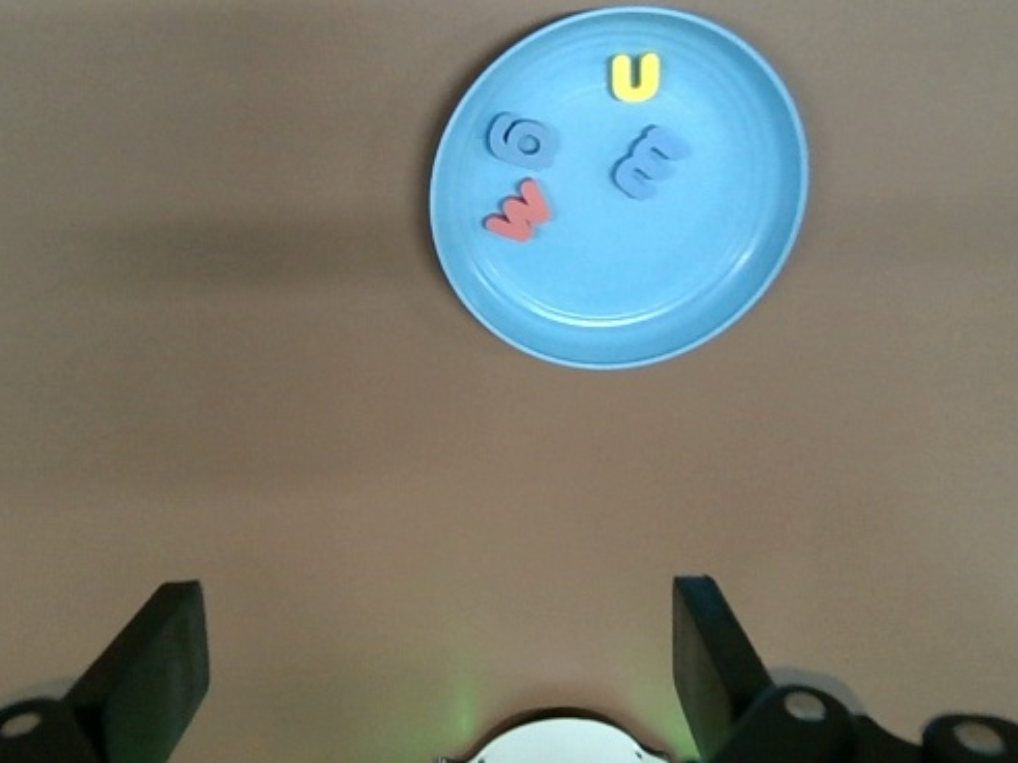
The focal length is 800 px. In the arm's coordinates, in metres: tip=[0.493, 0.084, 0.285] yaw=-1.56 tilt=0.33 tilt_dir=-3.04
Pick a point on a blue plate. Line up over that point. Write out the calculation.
Blue plate: at (621, 172)
Where the gripper would land: (450, 187)
Gap right in the image: about 0.090 m
Gap up in the image: about 0.003 m
Image right, in the arm's axes = (cos(yaw), sin(yaw)) = (cos(-1.56), sin(-1.56)) = (0.011, -1.000)
Image up, in the arm's axes = (-sin(yaw), cos(yaw)) = (1.000, 0.011)
Move = gap right * image right + gap up * image up = 0.090 * (0.011, -1.000) + 0.003 * (1.000, 0.011) = (0.004, -0.090) m
Target = tip + move = (0.493, 0.084) + (0.004, -0.090) = (0.497, -0.006) m
Distance to move = sqrt(0.004^2 + (-0.090)^2) = 0.090 m
Lined up already (within 0.02 m)? 0.090 >= 0.02, so no
